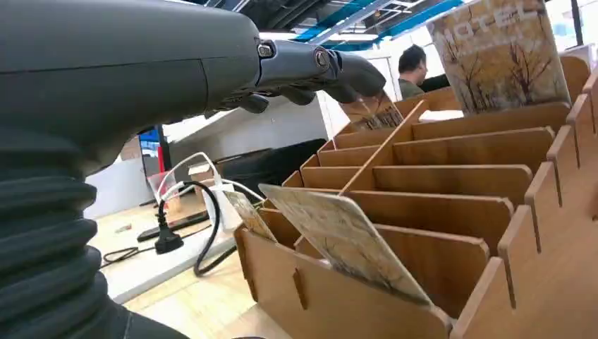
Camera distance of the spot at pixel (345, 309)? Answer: 140mm.
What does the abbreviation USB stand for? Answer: Universal Serial Bus
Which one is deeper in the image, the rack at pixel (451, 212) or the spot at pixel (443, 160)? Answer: The spot at pixel (443, 160).
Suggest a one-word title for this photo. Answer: Sorting
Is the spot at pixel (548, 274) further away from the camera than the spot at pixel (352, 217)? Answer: Yes.
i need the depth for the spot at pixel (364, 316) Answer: 128mm.
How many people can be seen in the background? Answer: There is one person in the background.
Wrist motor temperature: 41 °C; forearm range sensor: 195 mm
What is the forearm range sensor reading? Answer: 195 mm
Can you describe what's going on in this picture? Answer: A dark robotic hand reaches over a brown organizer divided into compartments, with printed cards standing in some of them. Behind it are a table with cables on it and a person in a bright indoor space.
